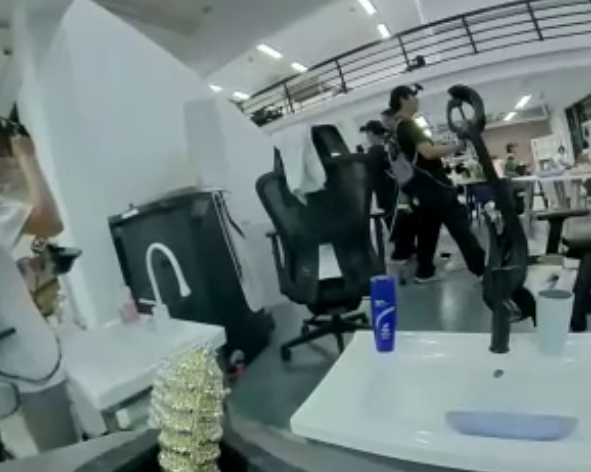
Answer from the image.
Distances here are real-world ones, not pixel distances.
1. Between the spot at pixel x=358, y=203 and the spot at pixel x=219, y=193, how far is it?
0.8 metres
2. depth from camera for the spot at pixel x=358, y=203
1.4 metres
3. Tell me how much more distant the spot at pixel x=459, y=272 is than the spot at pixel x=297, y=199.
1.4 metres
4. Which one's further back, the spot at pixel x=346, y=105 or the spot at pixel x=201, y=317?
The spot at pixel x=346, y=105
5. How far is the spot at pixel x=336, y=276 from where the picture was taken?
1.4 metres
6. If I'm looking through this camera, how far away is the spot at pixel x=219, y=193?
1.7 metres
